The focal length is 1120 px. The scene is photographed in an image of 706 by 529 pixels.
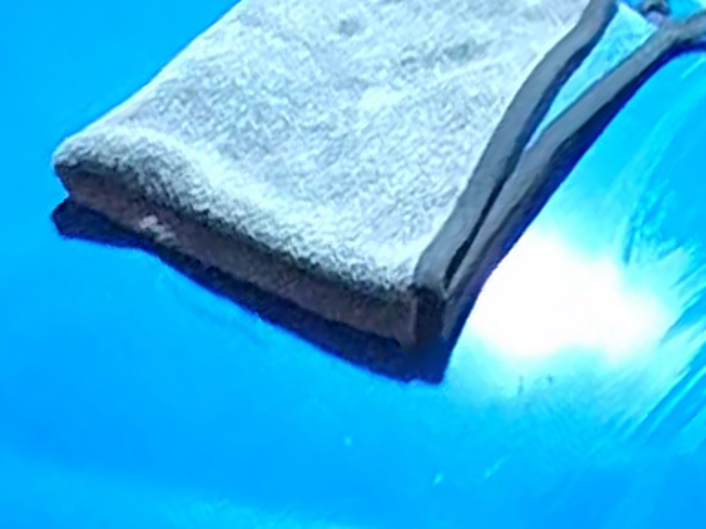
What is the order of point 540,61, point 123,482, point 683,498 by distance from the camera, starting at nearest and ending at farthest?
point 683,498, point 123,482, point 540,61

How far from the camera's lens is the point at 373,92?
1.250 ft

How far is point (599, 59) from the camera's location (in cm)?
38.6

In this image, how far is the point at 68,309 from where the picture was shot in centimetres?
37.4

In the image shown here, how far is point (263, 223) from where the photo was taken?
1.109ft

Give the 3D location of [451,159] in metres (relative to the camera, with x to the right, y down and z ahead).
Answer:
(0.031, -0.033, 0.350)

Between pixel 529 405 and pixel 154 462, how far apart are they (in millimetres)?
112

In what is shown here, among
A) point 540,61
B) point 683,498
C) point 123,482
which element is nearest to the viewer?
point 683,498

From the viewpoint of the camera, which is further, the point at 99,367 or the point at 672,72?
the point at 672,72

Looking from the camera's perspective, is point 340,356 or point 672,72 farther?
point 672,72

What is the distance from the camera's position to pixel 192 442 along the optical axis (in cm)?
33.7

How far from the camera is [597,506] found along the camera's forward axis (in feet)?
1.01

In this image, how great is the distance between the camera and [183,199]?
1.164 ft

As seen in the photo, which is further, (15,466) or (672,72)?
(672,72)

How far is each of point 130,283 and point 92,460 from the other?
5.8cm

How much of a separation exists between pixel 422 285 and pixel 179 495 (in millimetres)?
94

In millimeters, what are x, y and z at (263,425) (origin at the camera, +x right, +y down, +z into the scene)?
(-26, 47, 332)

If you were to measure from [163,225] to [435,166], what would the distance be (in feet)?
0.29

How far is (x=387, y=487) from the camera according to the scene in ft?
1.04

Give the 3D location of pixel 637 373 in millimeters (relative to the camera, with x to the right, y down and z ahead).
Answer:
(82, 31, 323)

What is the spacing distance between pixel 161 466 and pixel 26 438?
0.05 metres

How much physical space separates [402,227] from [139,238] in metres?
0.09

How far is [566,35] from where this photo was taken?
0.39 m
